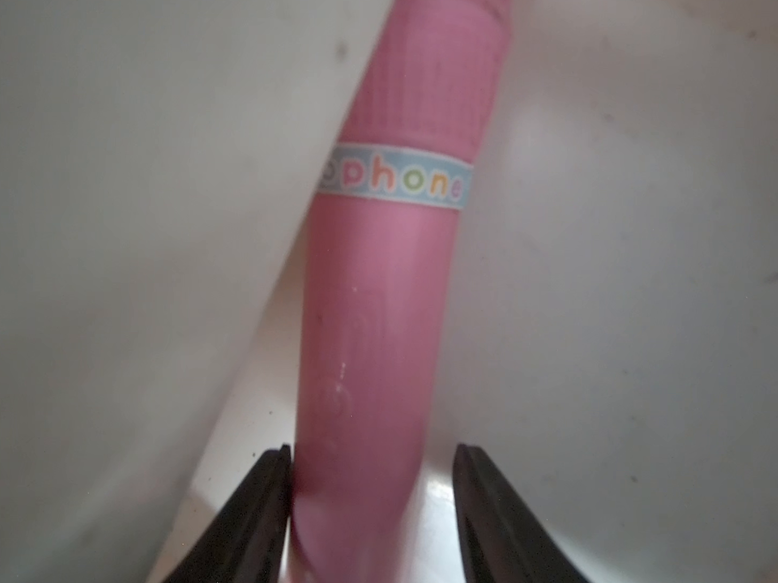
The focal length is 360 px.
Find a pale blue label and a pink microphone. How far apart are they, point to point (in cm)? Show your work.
Pale blue label: at (392, 181), depth: about 6.9 cm
Pink microphone: at (379, 283), depth: about 7.2 cm
Offset across the image: about 1.9 cm
Depth offset = 7.2 - 6.9 = 0.3 cm
Straight-line distance = sqrt(offset across the image^2 + depth offset^2) = sqrt(1.9^2 + 0.3^2) = 1.9 cm
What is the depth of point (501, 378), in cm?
10.9
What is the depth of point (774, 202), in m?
0.085
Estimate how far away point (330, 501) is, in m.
0.080
